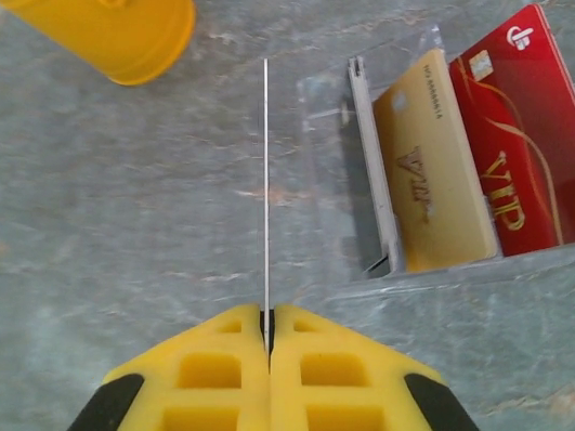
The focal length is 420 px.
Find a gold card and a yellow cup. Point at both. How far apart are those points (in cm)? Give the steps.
Gold card: at (435, 166), depth ≈ 16.7 cm
Yellow cup: at (100, 2), depth ≈ 25.1 cm
Difference in the image plane ≈ 19.4 cm
Depth difference = 25.1 − 16.7 = 8.4 cm
Total distance = √(difference in the image plane² + depth difference²) = √(19.4² + 8.4²) = 21.1 cm
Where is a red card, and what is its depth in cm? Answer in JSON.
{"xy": [527, 139], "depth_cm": 15.0}
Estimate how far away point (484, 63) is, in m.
0.17
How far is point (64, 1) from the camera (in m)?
0.24
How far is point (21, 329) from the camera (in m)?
0.30
